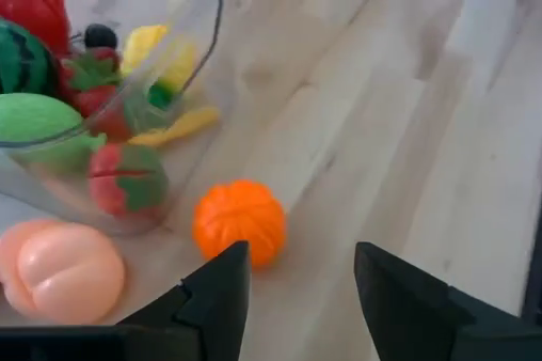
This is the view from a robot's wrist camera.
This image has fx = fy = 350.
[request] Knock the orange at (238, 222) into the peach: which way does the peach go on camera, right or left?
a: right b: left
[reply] b
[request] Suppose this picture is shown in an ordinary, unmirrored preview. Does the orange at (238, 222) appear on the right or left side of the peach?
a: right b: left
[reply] a
